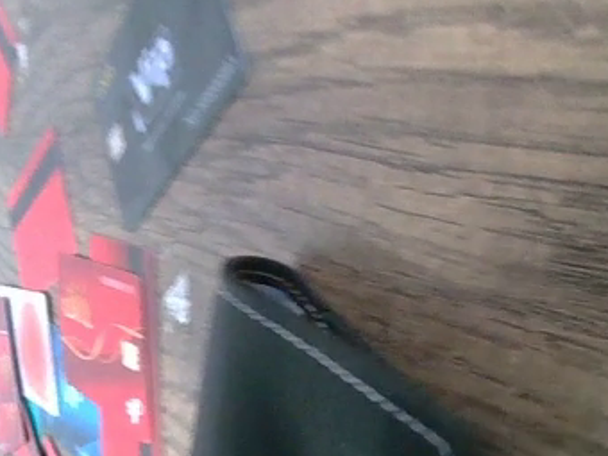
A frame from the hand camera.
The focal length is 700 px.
- nearer the camera, the spot at x=419, y=92 or the spot at x=165, y=351: The spot at x=419, y=92
- nearest pick (the spot at x=304, y=177, the spot at x=455, y=8): The spot at x=455, y=8
- camera range to the spot at x=138, y=147: 21 cm
- lens-to-spot at x=453, y=440 distance: 9 cm
